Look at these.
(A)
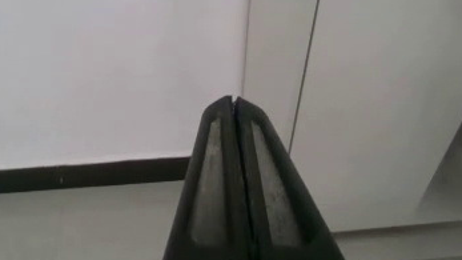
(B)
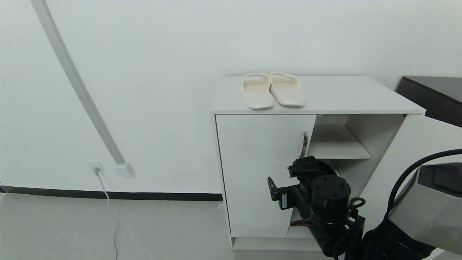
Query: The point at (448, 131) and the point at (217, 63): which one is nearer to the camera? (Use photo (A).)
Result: point at (448, 131)
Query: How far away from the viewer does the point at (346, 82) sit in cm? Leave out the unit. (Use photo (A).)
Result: 48.4
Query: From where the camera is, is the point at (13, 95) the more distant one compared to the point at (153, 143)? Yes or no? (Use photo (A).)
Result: no
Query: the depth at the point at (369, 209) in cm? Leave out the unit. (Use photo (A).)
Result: 67.4
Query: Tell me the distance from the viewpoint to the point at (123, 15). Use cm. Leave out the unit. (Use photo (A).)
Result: 63.5
